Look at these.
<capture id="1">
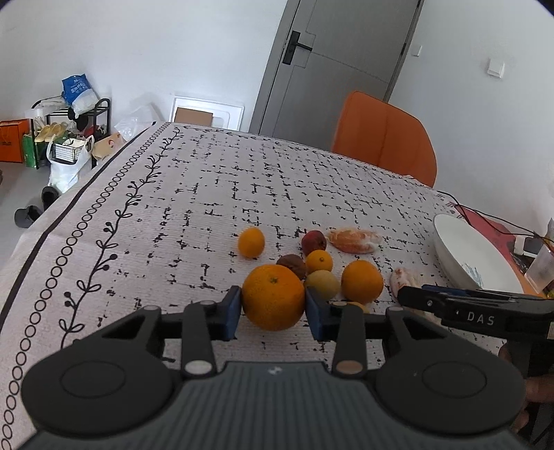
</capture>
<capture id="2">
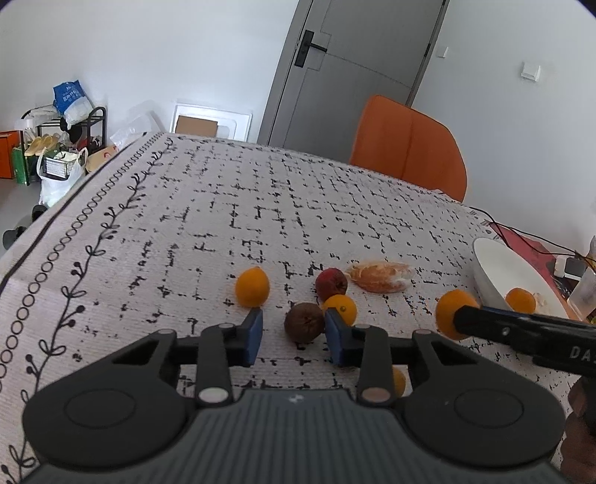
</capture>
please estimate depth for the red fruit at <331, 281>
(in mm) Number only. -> 189
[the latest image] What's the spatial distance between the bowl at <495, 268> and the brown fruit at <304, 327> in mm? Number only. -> 301
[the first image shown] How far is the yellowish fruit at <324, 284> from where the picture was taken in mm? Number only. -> 184
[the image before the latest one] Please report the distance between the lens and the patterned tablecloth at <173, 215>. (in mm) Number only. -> 220
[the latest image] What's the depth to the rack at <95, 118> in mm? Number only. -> 1224
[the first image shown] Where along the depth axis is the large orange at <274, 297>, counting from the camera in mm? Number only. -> 121
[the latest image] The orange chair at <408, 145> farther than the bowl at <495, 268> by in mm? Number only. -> 338
